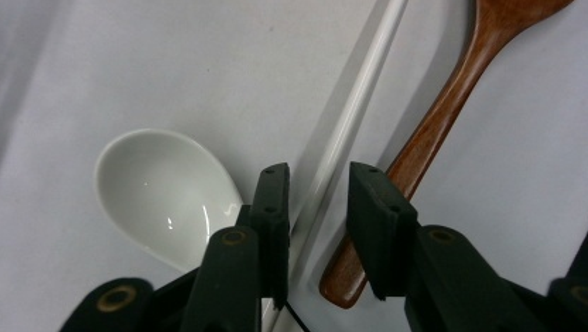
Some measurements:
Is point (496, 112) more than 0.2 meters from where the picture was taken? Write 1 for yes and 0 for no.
0
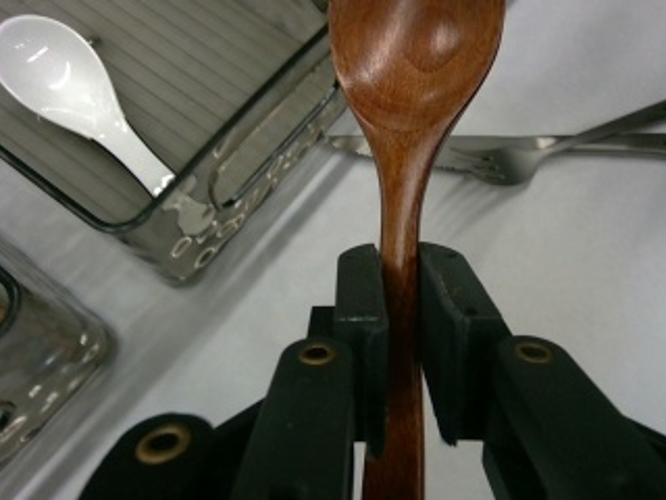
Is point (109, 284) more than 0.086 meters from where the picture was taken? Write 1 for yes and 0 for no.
1
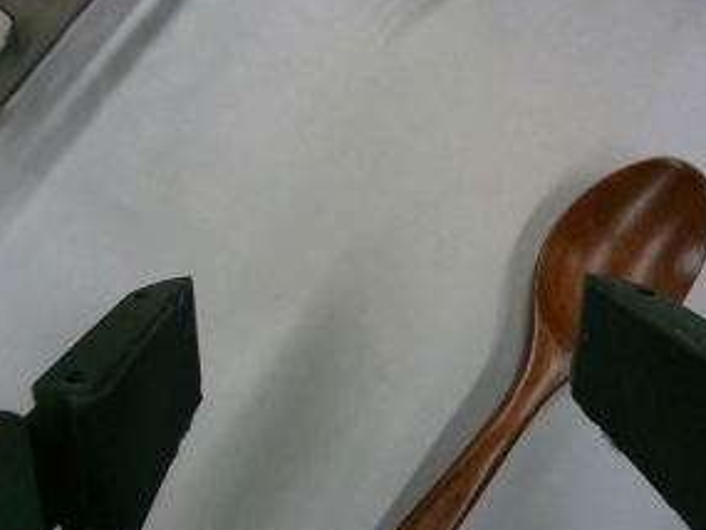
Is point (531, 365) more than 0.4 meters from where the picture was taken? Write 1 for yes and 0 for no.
0
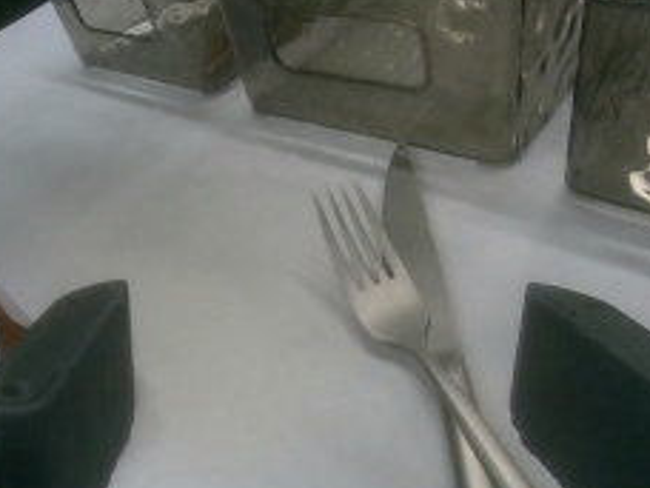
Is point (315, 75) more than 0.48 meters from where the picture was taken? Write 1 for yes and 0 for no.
0
